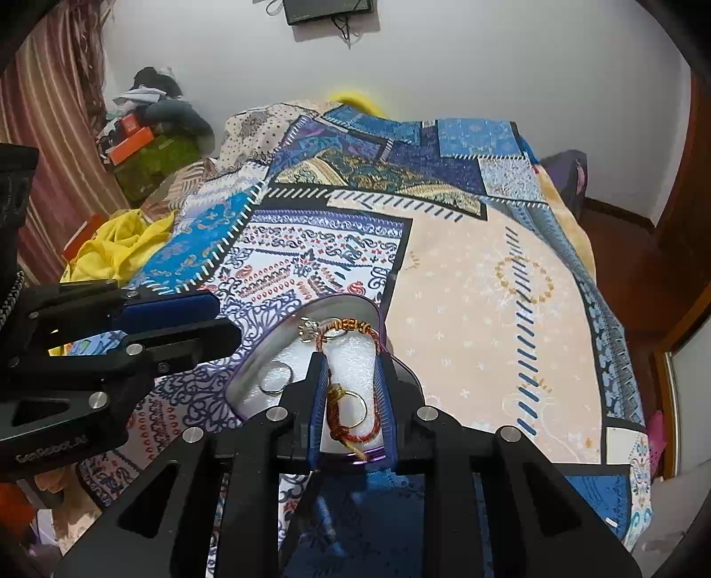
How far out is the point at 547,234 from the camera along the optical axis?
1.053ft

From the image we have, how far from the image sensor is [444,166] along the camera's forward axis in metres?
0.498

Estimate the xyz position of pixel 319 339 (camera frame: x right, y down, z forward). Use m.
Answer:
(-0.015, 0.027, 0.159)

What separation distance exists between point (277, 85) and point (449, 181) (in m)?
1.224

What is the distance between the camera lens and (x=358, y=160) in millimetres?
305

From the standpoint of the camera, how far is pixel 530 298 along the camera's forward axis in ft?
0.571

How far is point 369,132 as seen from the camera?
59.8cm

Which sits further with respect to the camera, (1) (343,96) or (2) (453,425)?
(1) (343,96)

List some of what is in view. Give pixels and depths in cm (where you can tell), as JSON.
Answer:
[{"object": "tray", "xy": [284, 329], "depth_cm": 16.0}, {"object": "patterned bedspread", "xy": [489, 289], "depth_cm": 18.7}, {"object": "red-and-gold bracelet", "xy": [351, 331]}]

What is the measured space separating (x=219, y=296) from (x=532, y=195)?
0.517 metres

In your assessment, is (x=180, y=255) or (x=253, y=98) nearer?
(x=180, y=255)

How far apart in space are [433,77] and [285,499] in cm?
143.7

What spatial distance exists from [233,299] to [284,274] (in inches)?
1.98

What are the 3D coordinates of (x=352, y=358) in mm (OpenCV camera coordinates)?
(4, 36, 151)

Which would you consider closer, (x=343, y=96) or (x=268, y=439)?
(x=268, y=439)

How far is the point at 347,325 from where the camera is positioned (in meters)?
0.163

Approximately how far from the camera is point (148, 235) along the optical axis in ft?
1.620

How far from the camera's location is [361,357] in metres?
0.151
